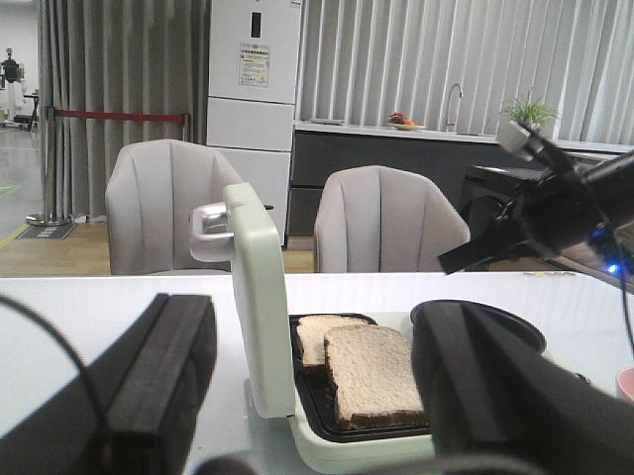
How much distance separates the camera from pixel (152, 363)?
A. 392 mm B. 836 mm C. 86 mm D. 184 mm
C.

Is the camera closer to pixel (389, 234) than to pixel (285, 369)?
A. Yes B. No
B.

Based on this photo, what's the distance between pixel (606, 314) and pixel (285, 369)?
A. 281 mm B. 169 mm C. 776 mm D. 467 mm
C.

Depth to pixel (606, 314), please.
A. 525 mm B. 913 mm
B.

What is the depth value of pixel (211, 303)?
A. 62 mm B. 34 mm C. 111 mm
C.

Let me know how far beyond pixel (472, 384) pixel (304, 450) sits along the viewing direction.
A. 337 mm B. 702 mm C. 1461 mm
A.

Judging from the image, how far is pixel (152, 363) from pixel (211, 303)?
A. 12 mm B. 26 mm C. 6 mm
B.

